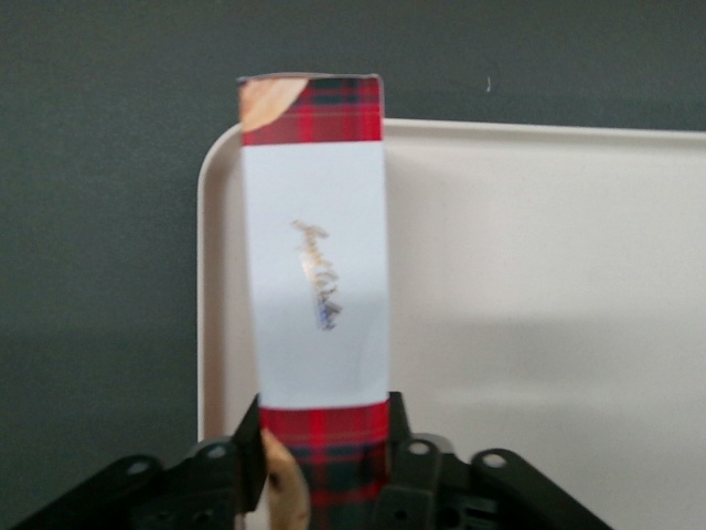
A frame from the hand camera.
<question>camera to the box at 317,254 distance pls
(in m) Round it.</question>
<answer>0.12</answer>
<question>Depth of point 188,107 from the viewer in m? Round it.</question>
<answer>0.19</answer>
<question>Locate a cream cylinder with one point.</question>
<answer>Not visible.</answer>
